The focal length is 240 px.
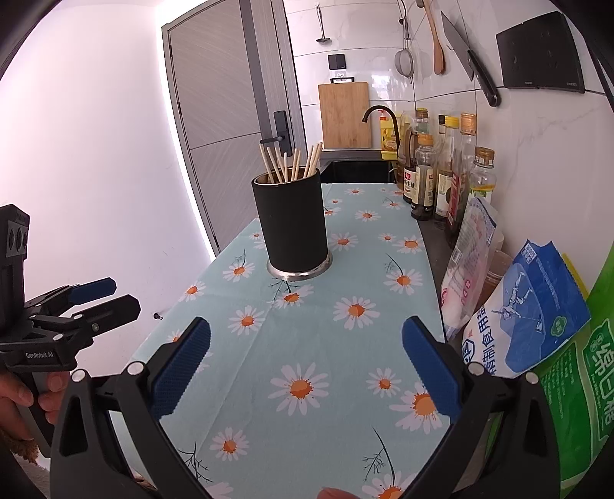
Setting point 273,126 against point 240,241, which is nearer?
point 240,241

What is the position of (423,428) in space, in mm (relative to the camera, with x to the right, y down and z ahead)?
(115, 169, 161)

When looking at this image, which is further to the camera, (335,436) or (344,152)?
(344,152)

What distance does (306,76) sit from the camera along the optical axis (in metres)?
0.974

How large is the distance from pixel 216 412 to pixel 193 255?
1.734 metres

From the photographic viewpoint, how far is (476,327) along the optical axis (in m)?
0.194

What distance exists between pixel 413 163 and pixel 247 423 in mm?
629

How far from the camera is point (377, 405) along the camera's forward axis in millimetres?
196

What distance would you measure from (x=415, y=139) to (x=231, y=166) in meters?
1.239

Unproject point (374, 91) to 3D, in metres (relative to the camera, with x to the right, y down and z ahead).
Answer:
(0.348, -0.813, 0.934)

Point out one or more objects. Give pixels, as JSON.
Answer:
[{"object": "chopsticks", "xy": [295, 166]}]

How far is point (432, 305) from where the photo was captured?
290 mm

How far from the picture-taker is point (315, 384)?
230 millimetres

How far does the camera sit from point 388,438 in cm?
16.2

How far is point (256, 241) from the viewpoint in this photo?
1.698ft

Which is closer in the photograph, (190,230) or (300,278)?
(300,278)

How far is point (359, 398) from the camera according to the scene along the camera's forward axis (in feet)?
0.681

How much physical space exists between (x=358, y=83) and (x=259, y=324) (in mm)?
1164
